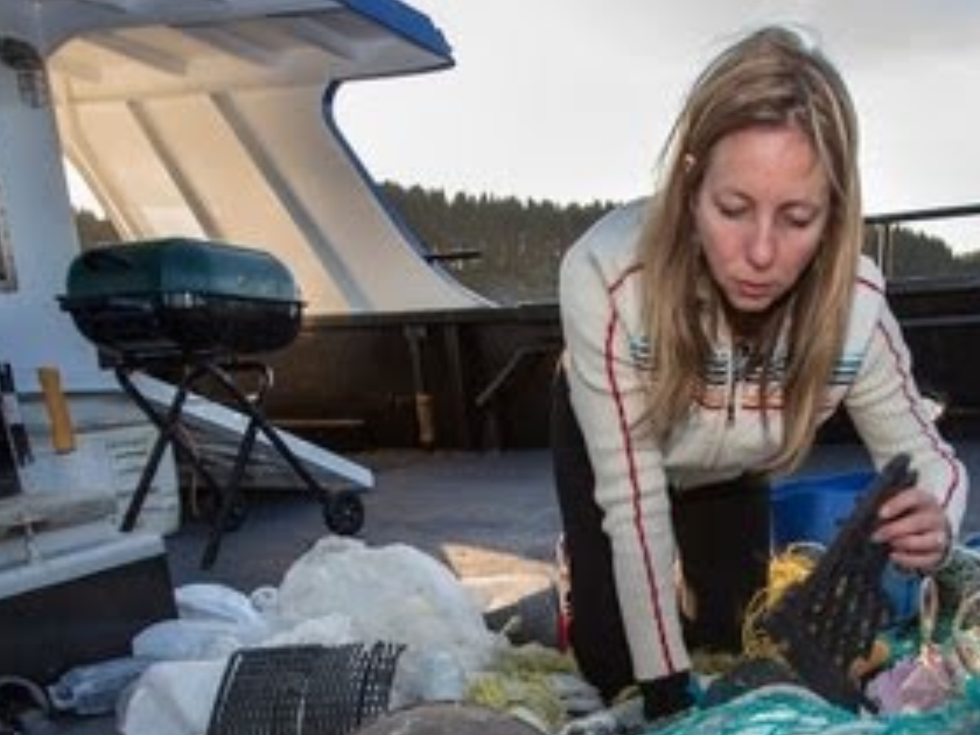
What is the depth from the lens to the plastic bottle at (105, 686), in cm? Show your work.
Edges: (46, 690), (147, 668)
True size across the line of sight: about 29.5 cm
Size in pixels = sqrt((147 - 46)^2 + (690 - 668)^2) = 103 px
Focal length: about 860 px
Distance = focal length * true size / size in pixels = 860 * 29.5 / 103 = 246.3 cm
